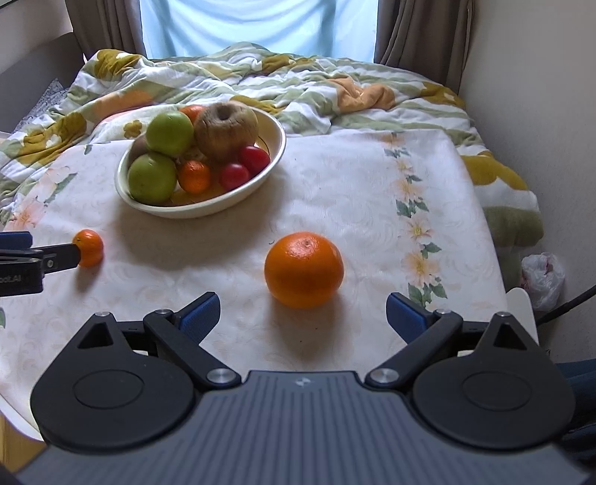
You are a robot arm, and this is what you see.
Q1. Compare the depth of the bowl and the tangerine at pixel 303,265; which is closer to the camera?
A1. tangerine

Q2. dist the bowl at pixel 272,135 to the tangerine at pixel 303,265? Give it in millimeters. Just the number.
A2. 185

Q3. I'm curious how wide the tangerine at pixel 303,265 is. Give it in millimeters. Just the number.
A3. 56

